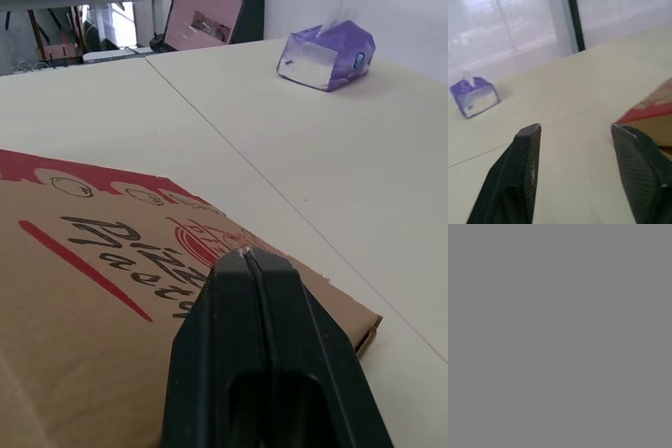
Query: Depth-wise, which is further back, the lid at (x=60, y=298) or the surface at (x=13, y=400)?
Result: lid at (x=60, y=298)
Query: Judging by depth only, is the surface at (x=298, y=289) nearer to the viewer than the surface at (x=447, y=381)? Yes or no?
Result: Yes.
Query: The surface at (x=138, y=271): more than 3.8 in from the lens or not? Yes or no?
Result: Yes.
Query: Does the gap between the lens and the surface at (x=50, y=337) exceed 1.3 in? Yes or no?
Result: Yes.
